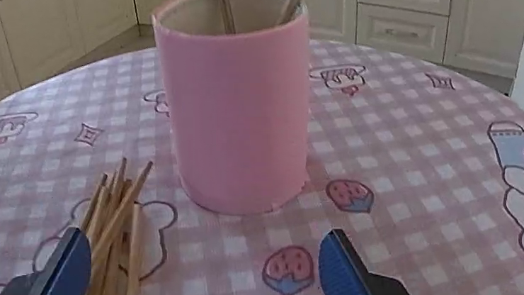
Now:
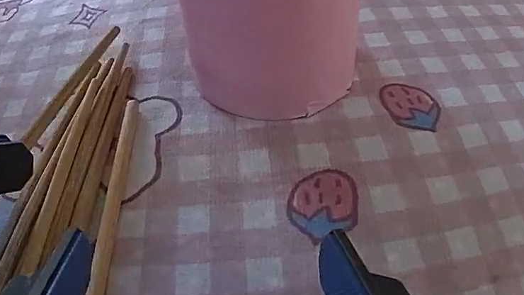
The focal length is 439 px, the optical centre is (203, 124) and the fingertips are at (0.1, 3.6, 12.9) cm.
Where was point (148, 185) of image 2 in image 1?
[158, 266]
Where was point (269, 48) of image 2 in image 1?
[241, 162]
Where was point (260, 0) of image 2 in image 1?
[234, 128]
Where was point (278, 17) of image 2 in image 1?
[247, 139]
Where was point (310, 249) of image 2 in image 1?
out of view
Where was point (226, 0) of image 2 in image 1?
[210, 129]
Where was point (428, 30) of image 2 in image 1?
[364, 134]
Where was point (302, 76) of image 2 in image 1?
[267, 182]
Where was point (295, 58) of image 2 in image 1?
[260, 168]
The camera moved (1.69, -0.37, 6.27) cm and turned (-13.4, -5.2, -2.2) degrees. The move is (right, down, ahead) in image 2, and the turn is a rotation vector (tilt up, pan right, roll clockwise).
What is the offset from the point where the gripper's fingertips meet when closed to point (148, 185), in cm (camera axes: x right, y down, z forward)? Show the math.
In image 1: (158, 266)
Lens distortion: small
Corrected for the turn = (158, 266) rotated by (13.4, 5.2, 2.2) degrees = (196, 157)
Shift in x = 196 − 148 = 48 px
Pixels from centre = 196 − 203 = -7 px
Depth = (focal length × move right − pixels from centre × move ahead) / shift = (439 × 1.69 − (-7) × 6.27) / 48 = (741.91 − (-43.89)) / 48 = 785.8 / 48 = 16.4 cm
Right of the camera = (x − centre x) × depth / focal length = (148 − 203) × 16.4 / 439 = -2.1 cm
Down from the camera = (y − centre y) × depth / focal length = (185 − 124) × 16.4 / 439 = 2.3 cm
From the fingertips = (right, down, depth) − fingertips = (-2.1, 2.3, 16.4) − (0.1, 3.6, 12.9) = (-2.2, -1.3, 3.5) cm
Between the fingers? no
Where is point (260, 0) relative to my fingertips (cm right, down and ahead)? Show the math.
In image 1: (234, 128)
Lens distortion: too large to triangulate
Depth ≈ 14.5 cm
Right of the camera ≈ 1.9 cm
Down from the camera ≈ -4.3 cm
From the fingertips = (right, down, depth) − fingertips = (1.9, -4.3, 14.5) − (0.1, 3.6, 12.9) = (1.8, -7.9, 1.6) cm
Between the fingers? no
